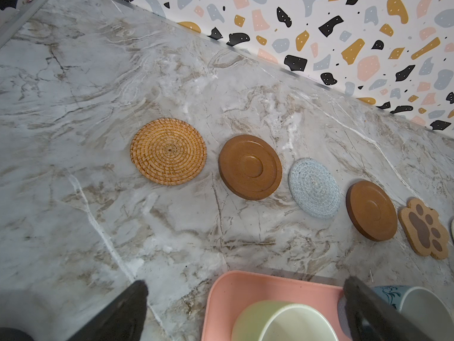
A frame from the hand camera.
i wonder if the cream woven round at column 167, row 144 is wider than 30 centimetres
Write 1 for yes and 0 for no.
0
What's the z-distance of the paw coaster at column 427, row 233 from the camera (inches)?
About 16.0 inches
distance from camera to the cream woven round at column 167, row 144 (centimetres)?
About 30.4 centimetres
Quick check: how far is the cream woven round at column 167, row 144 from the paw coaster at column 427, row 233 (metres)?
About 0.522 metres
